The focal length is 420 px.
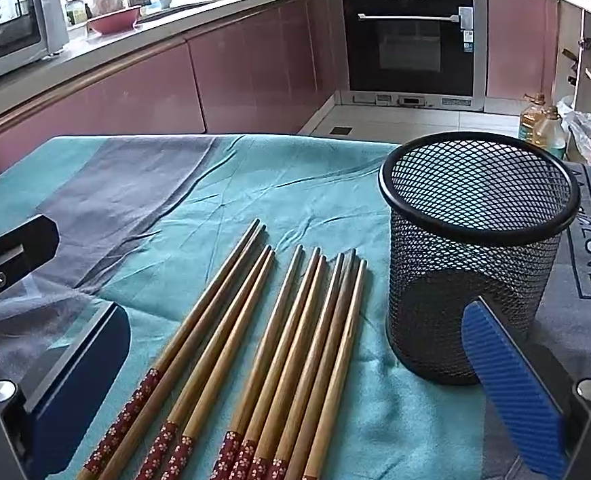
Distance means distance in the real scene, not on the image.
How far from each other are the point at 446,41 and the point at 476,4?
292 mm

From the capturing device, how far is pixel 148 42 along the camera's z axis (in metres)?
0.964

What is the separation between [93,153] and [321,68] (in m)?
2.064

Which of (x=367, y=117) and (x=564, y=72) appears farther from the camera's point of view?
(x=367, y=117)

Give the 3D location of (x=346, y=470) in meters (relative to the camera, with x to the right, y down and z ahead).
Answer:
(0.023, 0.106, 0.168)

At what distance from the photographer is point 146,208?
0.365 metres

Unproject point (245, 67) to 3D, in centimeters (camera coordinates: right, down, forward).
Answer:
(-18.8, -64.6, 146.8)

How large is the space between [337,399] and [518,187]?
14.2cm

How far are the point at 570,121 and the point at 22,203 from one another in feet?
5.872

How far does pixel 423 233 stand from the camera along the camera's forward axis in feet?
0.505

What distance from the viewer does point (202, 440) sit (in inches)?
7.33

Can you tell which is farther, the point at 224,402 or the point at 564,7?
the point at 564,7

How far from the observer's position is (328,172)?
37.7 centimetres

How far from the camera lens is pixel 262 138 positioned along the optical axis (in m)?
0.426

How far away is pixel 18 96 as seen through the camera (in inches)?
25.77

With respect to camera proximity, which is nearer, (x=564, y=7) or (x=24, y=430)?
(x=24, y=430)

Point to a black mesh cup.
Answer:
(478, 264)

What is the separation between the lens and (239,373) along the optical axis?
0.220 metres
